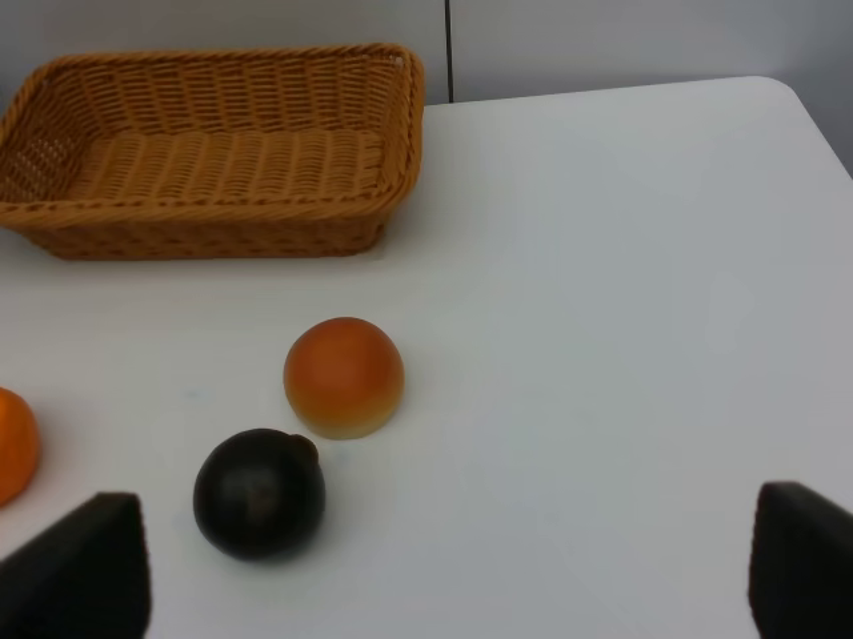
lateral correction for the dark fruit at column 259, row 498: left
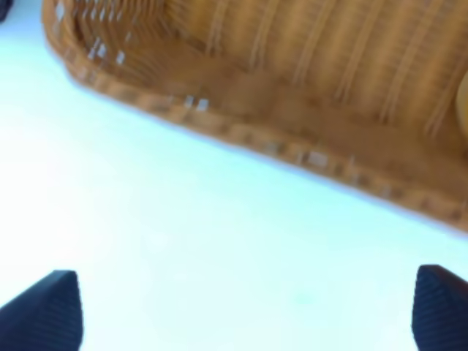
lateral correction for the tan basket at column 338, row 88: right
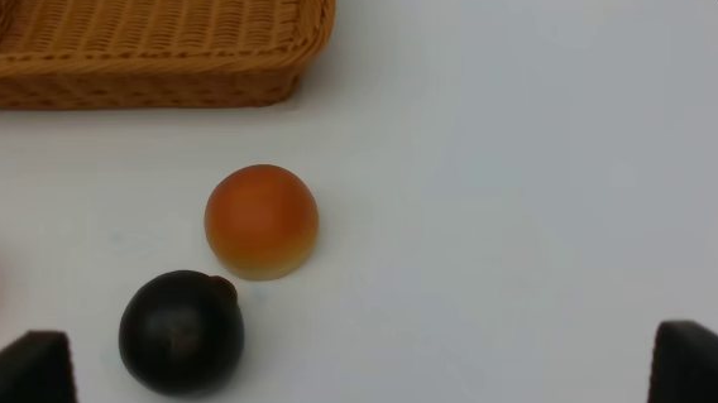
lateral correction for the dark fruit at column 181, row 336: left
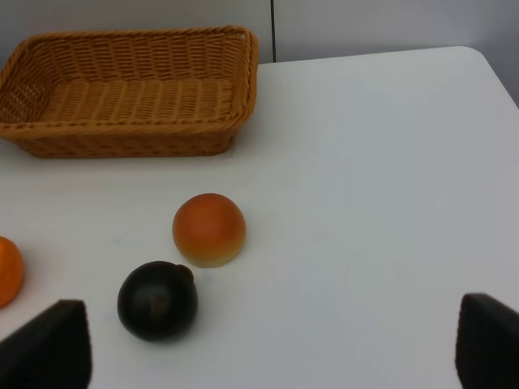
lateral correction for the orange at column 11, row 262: left
